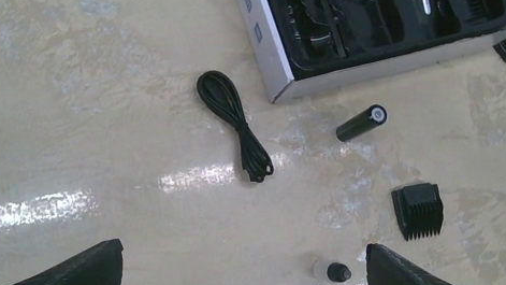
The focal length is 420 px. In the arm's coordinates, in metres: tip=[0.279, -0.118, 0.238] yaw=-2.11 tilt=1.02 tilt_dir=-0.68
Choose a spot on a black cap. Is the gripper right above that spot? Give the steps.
Black cap: at (338, 272)
Spot straight below the gripper: (194, 247)
Error right in the picture ~ 0.118 m
Error up in the picture ~ -0.020 m
Picture right, in the arm's axes = (cos(yaw), sin(yaw)) = (cos(-2.11), sin(-2.11)) = (-0.513, -0.858)
Picture up, in the arm's axes = (-sin(yaw), cos(yaw)) = (0.858, -0.513)
Move = error right * picture right + error up * picture up = 0.118 * (-0.513, -0.858) + (-0.020) * (0.858, -0.513) = (-0.078, -0.091) m
New position = tip + move = (0.279, -0.118) + (-0.078, -0.091) = (0.201, -0.209) m
Distance to move = sqrt((-0.078)**2 + (-0.091)**2) = 0.120 m
Lined up (within 0.02 m)? 0.120 >= 0.02, so no
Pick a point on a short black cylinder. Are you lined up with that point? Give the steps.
Short black cylinder: at (374, 116)
Spot straight below the gripper: (194, 247)
Error right in the picture ~ 0.141 m
Error up in the picture ~ 0.110 m
Picture right, in the arm's axes = (cos(yaw), sin(yaw)) = (cos(-2.11), sin(-2.11)) = (-0.513, -0.858)
Picture up, in the arm's axes = (-sin(yaw), cos(yaw)) = (0.858, -0.513)
Move = error right * picture right + error up * picture up = 0.141 * (-0.513, -0.858) + 0.110 * (0.858, -0.513) = (0.022, -0.177) m
New position = tip + move = (0.279, -0.118) + (0.022, -0.177) = (0.301, -0.295) m
Distance to move = sqrt(0.022**2 + (-0.177)**2) = 0.178 m
Lined up (within 0.02 m)? 0.178 >= 0.02, so no
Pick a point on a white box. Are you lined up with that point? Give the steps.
White box: at (284, 88)
Spot straight below the gripper: (194, 247)
Error right in the picture ~ 0.068 m
Error up in the picture ~ 0.135 m
Picture right, in the arm's axes = (cos(yaw), sin(yaw)) = (cos(-2.11), sin(-2.11)) = (-0.513, -0.858)
Picture up, in the arm's axes = (-sin(yaw), cos(yaw)) = (0.858, -0.513)
Move = error right * picture right + error up * picture up = 0.068 * (-0.513, -0.858) + 0.135 * (0.858, -0.513) = (0.081, -0.128) m
New position = tip + move = (0.279, -0.118) + (0.081, -0.128) = (0.360, -0.246) m
Distance to move = sqrt(0.081**2 + (-0.128)**2) = 0.151 m
Lined up (within 0.02 m)? 0.151 >= 0.02, so no
